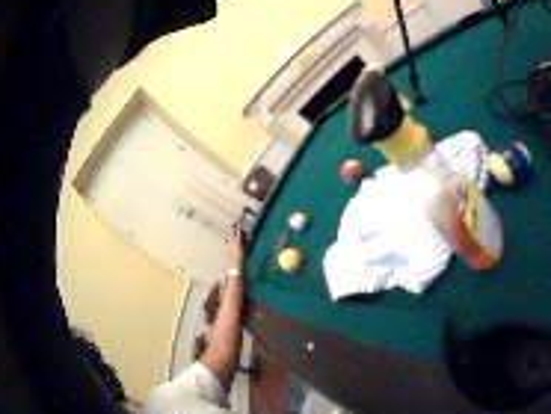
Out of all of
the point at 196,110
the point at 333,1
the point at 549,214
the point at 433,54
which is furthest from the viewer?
the point at 196,110

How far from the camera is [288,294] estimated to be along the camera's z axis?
0.503 meters

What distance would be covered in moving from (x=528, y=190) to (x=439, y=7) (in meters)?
3.099

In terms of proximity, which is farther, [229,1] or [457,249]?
[229,1]

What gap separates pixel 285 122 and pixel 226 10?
171.7 centimetres

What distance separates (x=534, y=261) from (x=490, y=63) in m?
0.555

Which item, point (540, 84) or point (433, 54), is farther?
point (433, 54)

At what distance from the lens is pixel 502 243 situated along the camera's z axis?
161mm

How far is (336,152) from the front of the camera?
91.8 centimetres

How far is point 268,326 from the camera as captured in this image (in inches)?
20.39

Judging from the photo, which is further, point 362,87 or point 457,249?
point 457,249

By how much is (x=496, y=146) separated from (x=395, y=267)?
0.257 metres

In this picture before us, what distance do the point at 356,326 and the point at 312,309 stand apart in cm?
12.6

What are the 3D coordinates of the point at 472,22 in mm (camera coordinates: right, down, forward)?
(735, -800, 480)

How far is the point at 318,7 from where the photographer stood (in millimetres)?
2040

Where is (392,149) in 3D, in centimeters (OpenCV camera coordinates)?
(7.7, -3.9, 13.4)

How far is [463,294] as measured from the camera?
0.186m

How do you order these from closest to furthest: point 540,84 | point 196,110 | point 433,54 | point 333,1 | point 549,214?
point 549,214, point 540,84, point 433,54, point 333,1, point 196,110

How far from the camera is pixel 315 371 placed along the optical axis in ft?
0.980

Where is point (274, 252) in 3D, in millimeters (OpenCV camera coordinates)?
(-10, 171, 867)

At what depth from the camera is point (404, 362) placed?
0.597 feet

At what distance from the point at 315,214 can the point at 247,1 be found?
2.950 m

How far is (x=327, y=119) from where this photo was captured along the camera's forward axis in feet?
4.966
